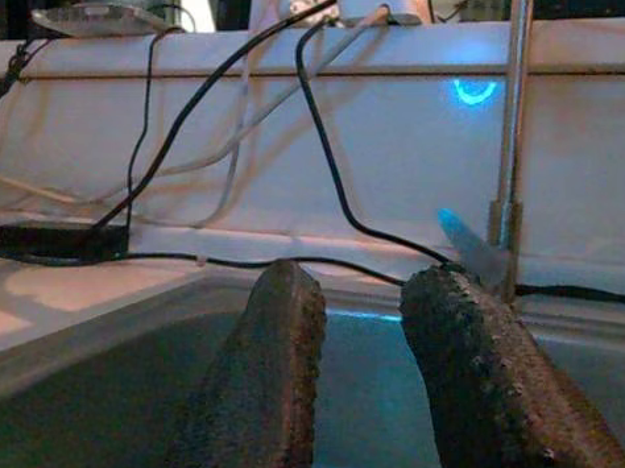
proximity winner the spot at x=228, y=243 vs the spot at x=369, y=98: The spot at x=369, y=98.
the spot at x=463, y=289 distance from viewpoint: 0.085 m.
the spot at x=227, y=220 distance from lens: 0.566 m.
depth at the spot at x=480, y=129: 0.454 m.
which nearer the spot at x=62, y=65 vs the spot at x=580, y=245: The spot at x=580, y=245.
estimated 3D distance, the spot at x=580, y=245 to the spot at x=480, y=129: 0.135 m.
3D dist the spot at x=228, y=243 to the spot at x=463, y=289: 0.487 m.
